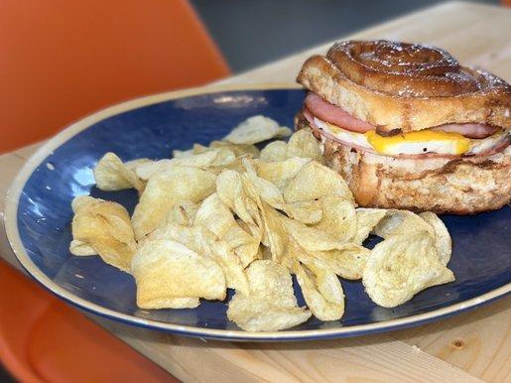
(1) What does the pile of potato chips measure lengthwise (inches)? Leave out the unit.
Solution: 6.5
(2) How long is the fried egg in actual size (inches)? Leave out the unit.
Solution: 3.5
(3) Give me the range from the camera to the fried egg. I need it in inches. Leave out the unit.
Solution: 20.2
